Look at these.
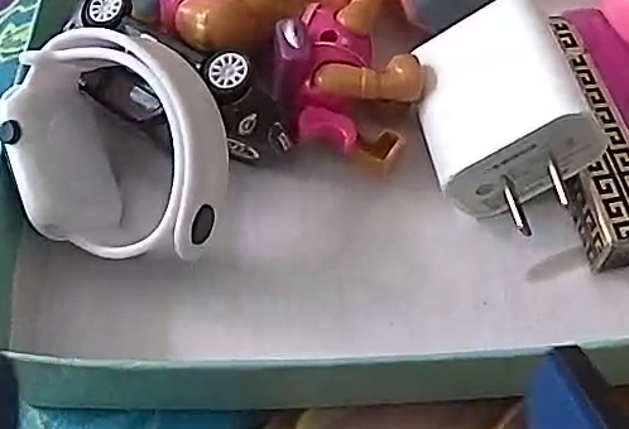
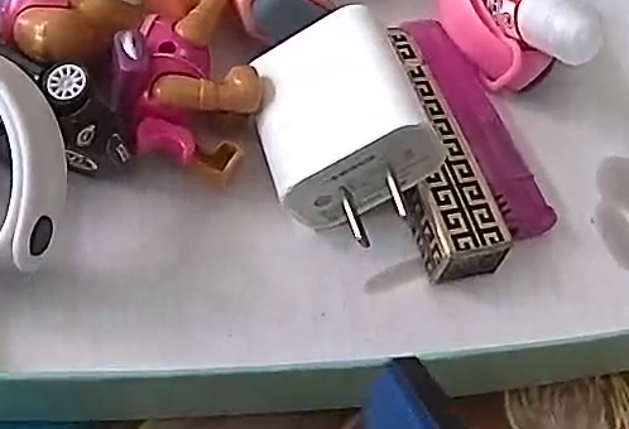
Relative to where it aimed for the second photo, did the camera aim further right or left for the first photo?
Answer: Left
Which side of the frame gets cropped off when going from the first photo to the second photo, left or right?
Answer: Left
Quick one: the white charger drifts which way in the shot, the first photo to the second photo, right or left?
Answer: Left
